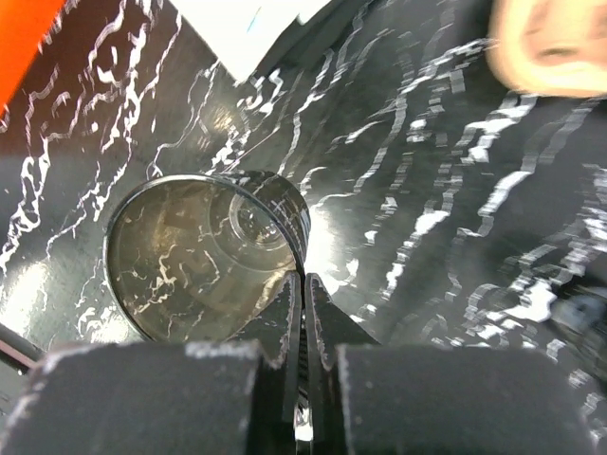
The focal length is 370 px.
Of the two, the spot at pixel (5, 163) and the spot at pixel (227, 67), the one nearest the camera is the spot at pixel (227, 67).
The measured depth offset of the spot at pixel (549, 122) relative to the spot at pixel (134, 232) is 0.133 m.
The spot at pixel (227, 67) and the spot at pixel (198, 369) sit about 0.321 m from each other.
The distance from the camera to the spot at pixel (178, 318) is 0.182 m.
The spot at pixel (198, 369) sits 0.037 m from the camera.
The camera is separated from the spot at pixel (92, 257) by 0.382 m.
